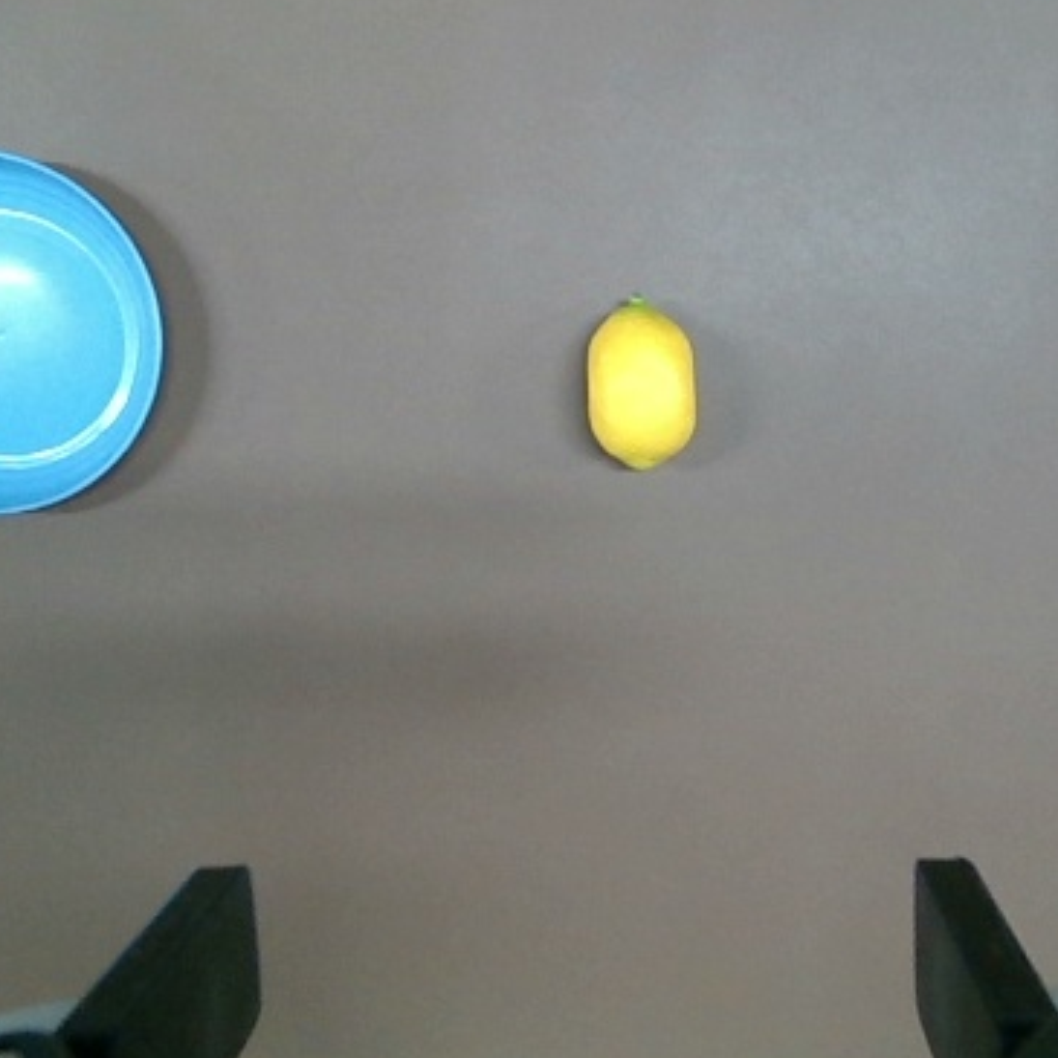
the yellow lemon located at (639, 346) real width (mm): 55
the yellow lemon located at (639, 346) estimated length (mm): 90
